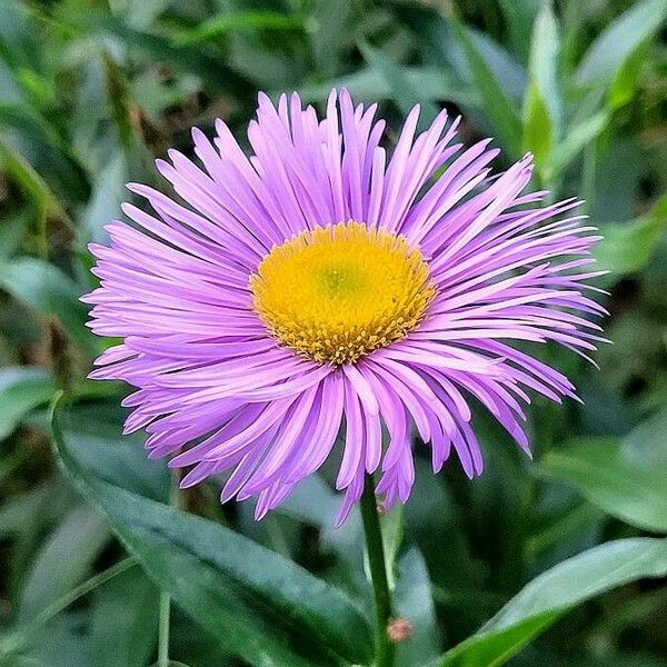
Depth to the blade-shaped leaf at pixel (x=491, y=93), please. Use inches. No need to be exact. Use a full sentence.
The blade-shaped leaf at pixel (x=491, y=93) appears at a camera distance of 7 in.
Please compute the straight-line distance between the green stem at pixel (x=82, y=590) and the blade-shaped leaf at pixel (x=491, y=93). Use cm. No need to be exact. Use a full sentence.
distance from the green stem at pixel (x=82, y=590) to the blade-shaped leaf at pixel (x=491, y=93) is roughly 7 cm
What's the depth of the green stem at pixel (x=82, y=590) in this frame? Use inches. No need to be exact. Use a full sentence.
The z-distance from the camera to the green stem at pixel (x=82, y=590) is 7 in.
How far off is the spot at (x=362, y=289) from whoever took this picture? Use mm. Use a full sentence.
Seen from the camera, the spot at (x=362, y=289) lies at a depth of 143 mm.
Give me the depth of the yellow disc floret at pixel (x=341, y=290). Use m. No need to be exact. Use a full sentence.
Looking through the camera, the yellow disc floret at pixel (x=341, y=290) is about 0.14 m away.
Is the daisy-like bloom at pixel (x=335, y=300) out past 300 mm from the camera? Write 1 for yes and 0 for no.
0
